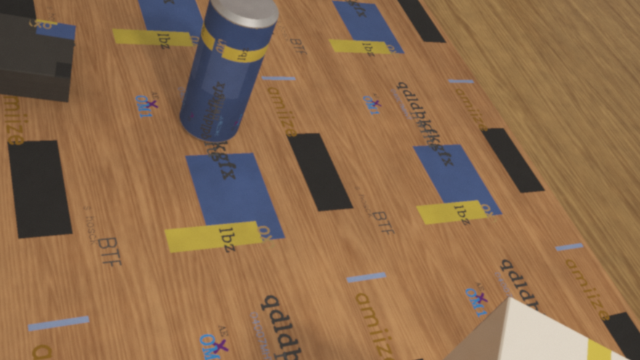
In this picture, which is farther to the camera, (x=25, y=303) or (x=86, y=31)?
(x=86, y=31)

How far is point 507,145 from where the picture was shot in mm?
727

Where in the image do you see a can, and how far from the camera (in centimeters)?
[227, 65], 51.1 centimeters

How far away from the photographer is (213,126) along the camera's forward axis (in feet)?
1.83

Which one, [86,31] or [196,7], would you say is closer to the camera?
[86,31]

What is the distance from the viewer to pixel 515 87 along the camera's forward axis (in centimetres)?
221.6

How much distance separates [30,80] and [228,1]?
6.90 inches

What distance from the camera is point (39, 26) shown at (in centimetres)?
55.9

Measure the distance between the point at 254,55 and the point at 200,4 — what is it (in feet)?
0.74

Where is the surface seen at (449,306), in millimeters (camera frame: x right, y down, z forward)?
(107, 105, 551)

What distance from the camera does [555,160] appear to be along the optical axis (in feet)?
6.63

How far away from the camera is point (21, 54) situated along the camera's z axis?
0.53m

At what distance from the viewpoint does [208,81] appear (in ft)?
1.73

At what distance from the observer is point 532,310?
0.952 ft

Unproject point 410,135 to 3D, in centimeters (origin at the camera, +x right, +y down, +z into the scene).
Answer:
(9.3, -4.5, 68.0)

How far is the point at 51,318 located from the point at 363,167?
1.005ft

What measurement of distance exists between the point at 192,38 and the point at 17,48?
0.575 ft

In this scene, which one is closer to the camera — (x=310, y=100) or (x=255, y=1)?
(x=255, y=1)
